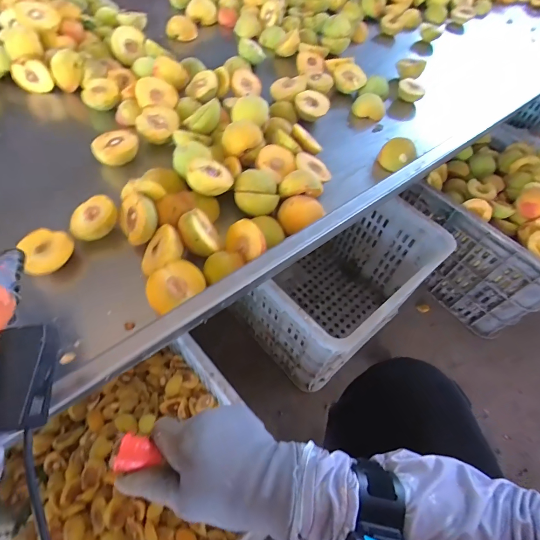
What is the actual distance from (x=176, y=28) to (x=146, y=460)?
0.80 m

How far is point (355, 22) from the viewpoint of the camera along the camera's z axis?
754 millimetres

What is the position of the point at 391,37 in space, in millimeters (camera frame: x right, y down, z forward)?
(294, -560, 827)

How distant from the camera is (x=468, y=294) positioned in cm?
82.2

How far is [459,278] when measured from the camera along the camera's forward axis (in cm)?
81.6

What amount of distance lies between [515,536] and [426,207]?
2.106 ft

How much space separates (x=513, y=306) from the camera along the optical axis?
2.490 feet

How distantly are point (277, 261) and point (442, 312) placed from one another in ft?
2.14

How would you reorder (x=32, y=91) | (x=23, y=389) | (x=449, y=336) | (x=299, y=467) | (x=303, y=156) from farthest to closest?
(x=449, y=336)
(x=32, y=91)
(x=303, y=156)
(x=299, y=467)
(x=23, y=389)

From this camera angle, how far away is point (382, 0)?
81.7 centimetres

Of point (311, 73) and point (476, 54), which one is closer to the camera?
point (311, 73)

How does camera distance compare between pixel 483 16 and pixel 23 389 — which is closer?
pixel 23 389

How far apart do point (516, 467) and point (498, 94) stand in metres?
0.87

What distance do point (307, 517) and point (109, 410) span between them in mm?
438

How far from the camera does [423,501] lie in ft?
0.84

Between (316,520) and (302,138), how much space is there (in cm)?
47.9

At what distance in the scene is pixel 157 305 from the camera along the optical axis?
37.5cm

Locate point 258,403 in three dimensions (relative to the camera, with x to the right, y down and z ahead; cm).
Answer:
(-2.6, 30.1, 77.4)

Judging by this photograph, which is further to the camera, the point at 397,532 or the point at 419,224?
the point at 419,224

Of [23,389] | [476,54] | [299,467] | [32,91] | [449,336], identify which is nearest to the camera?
[23,389]

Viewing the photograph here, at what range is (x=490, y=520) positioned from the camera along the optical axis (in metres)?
0.25

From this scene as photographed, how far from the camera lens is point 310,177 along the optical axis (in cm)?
47.6

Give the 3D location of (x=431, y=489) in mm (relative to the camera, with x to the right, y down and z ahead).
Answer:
(124, 169, 264)
